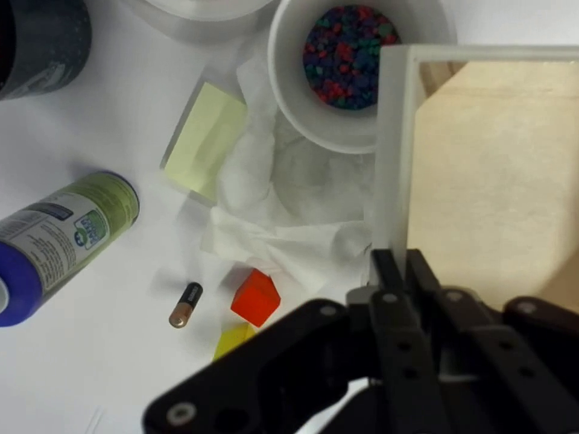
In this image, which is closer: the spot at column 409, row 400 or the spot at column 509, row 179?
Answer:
spot at column 409, row 400
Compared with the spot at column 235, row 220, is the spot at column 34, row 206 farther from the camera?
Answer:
no
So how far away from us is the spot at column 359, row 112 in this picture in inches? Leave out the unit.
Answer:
11.2
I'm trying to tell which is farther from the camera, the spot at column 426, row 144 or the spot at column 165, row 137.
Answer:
spot at column 165, row 137
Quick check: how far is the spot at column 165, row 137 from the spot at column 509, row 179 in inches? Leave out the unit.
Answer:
9.3
